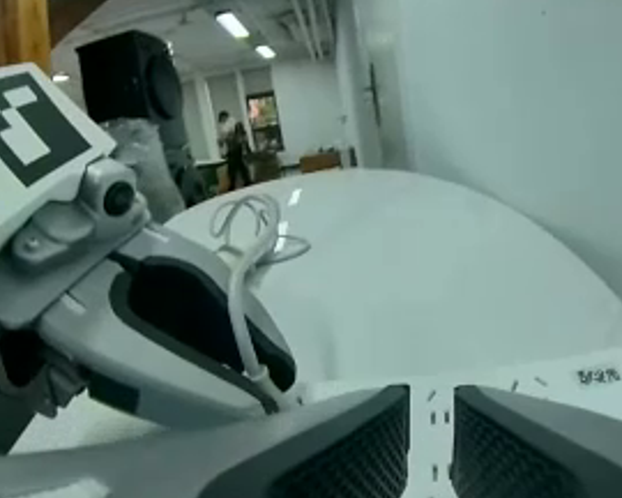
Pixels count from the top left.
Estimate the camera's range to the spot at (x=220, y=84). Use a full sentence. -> The spot at (x=220, y=84) is at a depth of 435.7 centimetres.
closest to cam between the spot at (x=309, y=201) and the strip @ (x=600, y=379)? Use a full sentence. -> Between the spot at (x=309, y=201) and the strip @ (x=600, y=379), the one closer to the camera is the strip @ (x=600, y=379).
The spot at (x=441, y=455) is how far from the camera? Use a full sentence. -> The photo places the spot at (x=441, y=455) at a depth of 13.2 centimetres.
